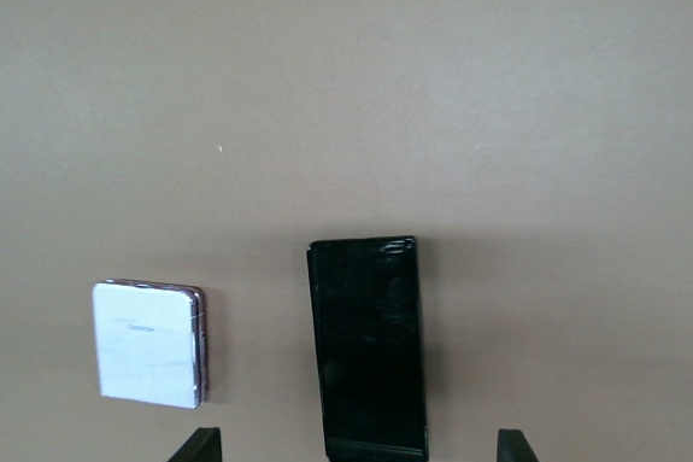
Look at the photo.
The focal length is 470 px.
width check, the small squarish pale lavender-white phone vs 5 centimetres: is it wider
Answer yes or no.
yes
